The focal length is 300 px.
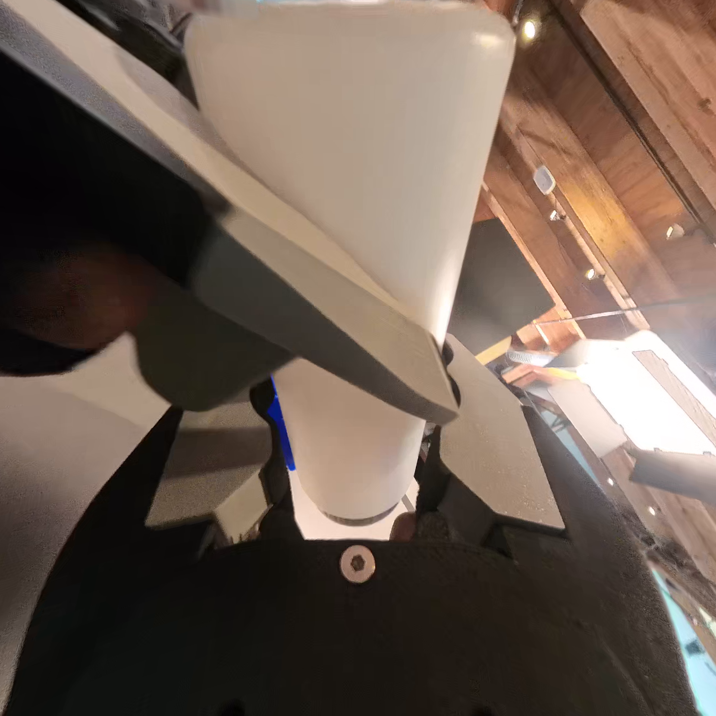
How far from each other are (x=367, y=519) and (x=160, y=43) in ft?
0.654

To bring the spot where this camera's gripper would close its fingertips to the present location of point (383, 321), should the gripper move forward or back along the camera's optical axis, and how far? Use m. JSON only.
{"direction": "back", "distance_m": 0.097}

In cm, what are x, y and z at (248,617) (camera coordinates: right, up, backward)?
(-1.6, -3.8, -4.4)

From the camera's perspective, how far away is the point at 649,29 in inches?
70.85

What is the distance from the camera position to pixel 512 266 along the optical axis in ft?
2.482

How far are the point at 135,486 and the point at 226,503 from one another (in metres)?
0.022

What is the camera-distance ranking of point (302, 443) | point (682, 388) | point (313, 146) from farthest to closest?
point (682, 388) > point (302, 443) > point (313, 146)

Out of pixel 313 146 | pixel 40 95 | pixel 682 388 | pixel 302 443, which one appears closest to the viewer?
pixel 40 95

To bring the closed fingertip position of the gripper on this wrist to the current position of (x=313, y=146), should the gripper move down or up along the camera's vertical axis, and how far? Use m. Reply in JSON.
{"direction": "up", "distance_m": 0.024}

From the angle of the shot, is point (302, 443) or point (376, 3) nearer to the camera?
point (376, 3)

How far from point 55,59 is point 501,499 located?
95mm

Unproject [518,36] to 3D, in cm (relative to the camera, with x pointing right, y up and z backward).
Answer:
(154.9, 309.3, -289.2)

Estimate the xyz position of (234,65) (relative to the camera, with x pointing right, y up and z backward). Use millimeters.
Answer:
(-20, 47, -48)

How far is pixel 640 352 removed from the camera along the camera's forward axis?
427 mm

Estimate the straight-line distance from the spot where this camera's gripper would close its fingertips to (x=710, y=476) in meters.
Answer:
0.632

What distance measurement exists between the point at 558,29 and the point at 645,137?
1.180m

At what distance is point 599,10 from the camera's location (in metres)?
1.849

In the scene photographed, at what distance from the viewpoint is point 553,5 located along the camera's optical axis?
96.33 inches

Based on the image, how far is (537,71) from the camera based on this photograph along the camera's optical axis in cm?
294.8

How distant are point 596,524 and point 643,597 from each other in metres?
0.012

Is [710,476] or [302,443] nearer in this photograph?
[302,443]

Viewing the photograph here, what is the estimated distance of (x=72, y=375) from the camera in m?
0.171

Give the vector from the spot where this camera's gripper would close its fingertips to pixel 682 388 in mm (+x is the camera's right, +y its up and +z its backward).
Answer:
(460, -58, -272)

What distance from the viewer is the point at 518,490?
0.067m

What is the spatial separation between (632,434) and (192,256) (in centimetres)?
86.8

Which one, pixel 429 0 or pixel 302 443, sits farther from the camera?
pixel 302 443

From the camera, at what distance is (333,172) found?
56mm
